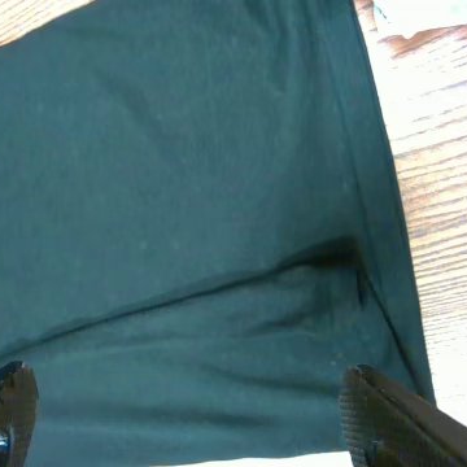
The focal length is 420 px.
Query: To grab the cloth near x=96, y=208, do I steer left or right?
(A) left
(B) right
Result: A
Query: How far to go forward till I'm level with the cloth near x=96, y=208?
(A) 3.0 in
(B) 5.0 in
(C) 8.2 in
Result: C
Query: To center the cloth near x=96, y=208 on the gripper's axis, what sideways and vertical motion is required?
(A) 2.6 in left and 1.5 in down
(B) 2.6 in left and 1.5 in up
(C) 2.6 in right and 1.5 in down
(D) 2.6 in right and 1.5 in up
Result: A
